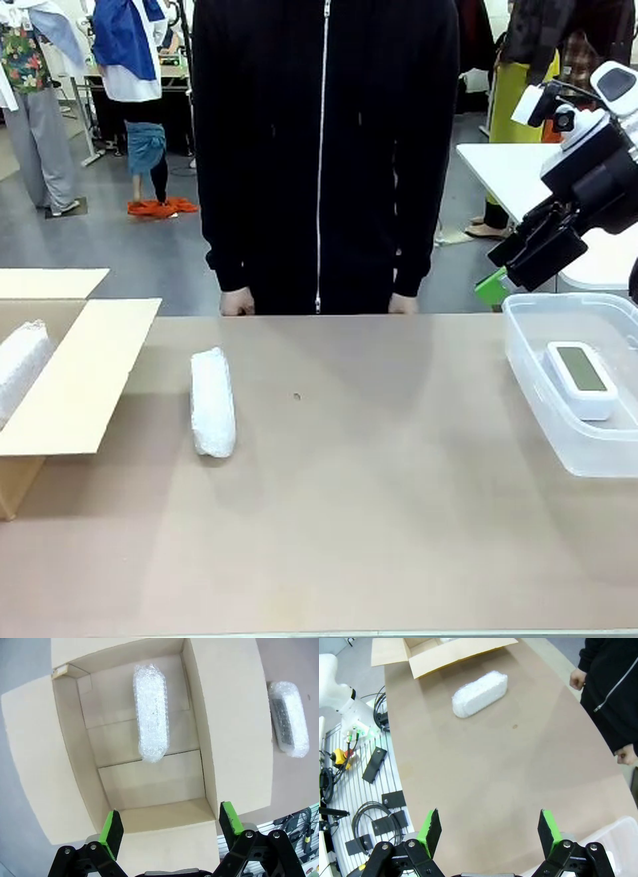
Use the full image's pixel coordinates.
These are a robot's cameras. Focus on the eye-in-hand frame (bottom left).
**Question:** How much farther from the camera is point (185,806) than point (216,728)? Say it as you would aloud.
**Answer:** five inches

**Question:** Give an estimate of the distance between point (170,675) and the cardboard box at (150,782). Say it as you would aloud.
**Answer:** ten inches

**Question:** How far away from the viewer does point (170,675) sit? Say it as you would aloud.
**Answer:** fourteen inches

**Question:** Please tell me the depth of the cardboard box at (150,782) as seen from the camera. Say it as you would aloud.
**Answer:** seventeen inches

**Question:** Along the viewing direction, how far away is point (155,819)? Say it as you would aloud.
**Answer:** fifteen inches

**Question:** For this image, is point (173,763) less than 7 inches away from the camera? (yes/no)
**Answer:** no

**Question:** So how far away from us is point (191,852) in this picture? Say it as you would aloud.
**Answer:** thirteen inches

